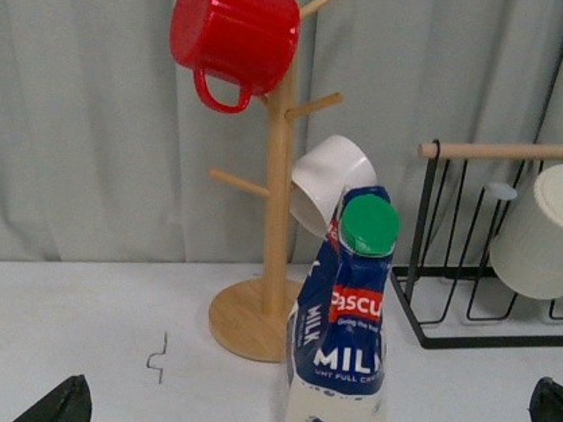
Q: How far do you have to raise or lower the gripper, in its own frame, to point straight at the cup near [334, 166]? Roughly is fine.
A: 88 mm down.
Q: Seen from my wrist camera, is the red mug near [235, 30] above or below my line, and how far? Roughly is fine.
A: 28 mm up.
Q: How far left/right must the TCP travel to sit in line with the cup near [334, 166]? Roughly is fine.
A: 64 mm to the right.
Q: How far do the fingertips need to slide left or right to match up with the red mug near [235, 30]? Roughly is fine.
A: 19 mm to the left.
